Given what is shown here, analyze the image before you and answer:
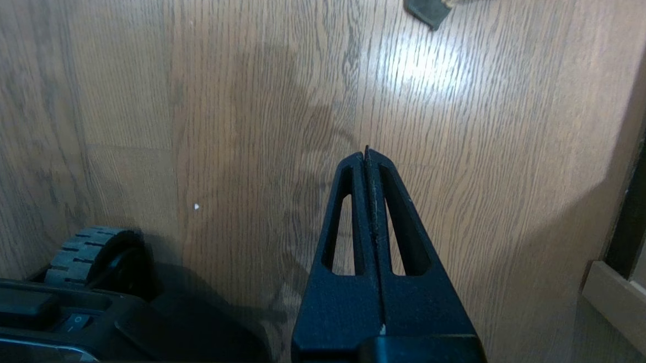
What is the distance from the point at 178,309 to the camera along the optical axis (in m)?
0.467

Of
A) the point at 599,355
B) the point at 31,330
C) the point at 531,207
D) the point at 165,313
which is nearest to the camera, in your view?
the point at 31,330

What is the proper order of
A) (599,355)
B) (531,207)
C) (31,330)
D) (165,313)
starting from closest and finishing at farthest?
(31,330)
(165,313)
(531,207)
(599,355)

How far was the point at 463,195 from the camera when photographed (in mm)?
499

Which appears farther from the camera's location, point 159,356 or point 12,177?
point 12,177

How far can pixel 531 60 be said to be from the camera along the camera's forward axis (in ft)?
1.453

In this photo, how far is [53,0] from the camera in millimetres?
461

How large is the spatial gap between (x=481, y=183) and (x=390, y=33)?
241mm

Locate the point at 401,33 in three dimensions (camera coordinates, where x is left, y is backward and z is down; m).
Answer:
(-0.100, -0.444, -0.190)

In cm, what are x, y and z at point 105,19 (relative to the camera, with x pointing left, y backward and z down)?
(28.6, -46.3, -21.4)

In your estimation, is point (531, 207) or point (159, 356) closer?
point (159, 356)

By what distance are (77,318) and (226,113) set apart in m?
0.287

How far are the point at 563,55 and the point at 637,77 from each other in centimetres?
10.8

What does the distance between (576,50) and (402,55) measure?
22.7 centimetres

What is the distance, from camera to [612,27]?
1.405 feet

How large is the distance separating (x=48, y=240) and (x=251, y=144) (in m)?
0.370

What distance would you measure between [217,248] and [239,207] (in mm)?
77

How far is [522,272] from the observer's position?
53.2cm

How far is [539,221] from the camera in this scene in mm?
506

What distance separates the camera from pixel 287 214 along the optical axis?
52.2 centimetres

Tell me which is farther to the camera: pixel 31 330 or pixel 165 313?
pixel 165 313

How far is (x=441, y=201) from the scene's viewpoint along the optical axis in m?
0.503

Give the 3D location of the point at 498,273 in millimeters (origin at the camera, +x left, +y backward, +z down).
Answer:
(-270, -533, 142)
